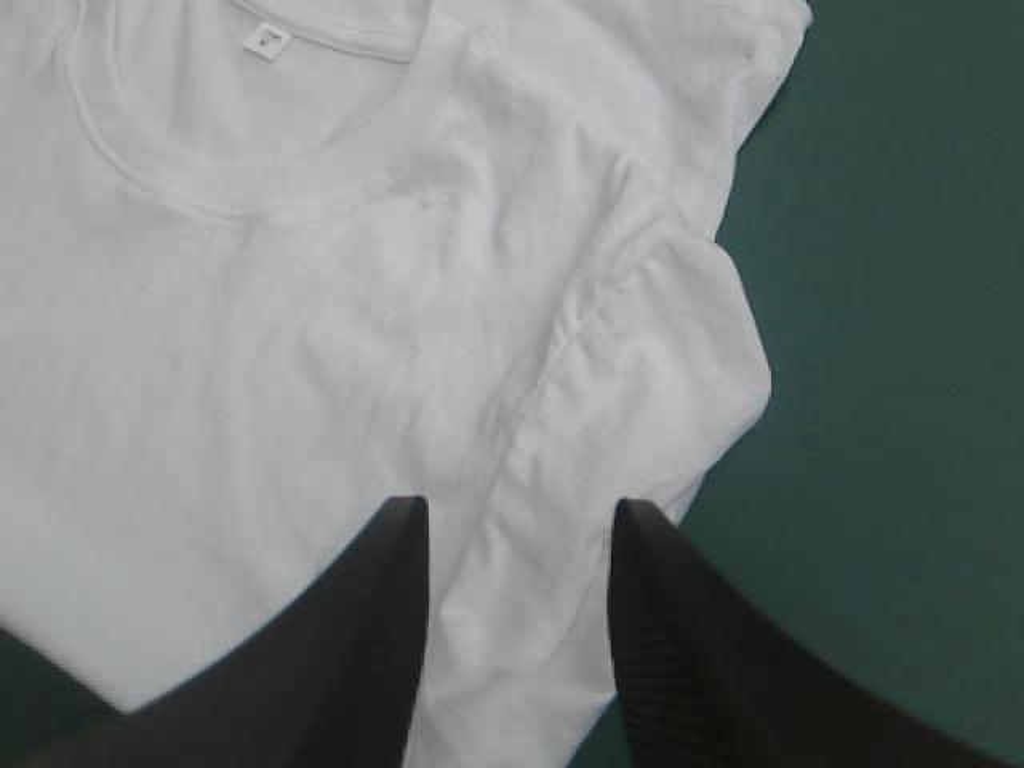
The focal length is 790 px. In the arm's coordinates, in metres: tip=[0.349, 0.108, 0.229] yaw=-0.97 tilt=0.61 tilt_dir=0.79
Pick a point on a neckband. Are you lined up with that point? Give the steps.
Neckband: at (242, 199)
Spot straight below the gripper: (564, 546)
Gap right in the picture ~ -0.126 m
Gap up in the picture ~ 0.129 m
Picture right, in the arm's axes = (cos(yaw), sin(yaw)) = (cos(-0.97), sin(-0.97)) = (0.565, -0.825)
Picture up, in the arm's axes = (-sin(yaw), cos(yaw)) = (0.825, 0.565)
Move = gap right * picture right + gap up * picture up = -0.126 * (0.565, -0.825) + 0.129 * (0.825, 0.565) = (0.035, 0.177) m
Goal = tip + move = (0.349, 0.108) + (0.035, 0.177) = (0.384, 0.285) m
Distance to move = sqrt(0.035**2 + 0.177**2) = 0.180 m
Lined up (within 0.02 m)? 0.180 >= 0.02, so no
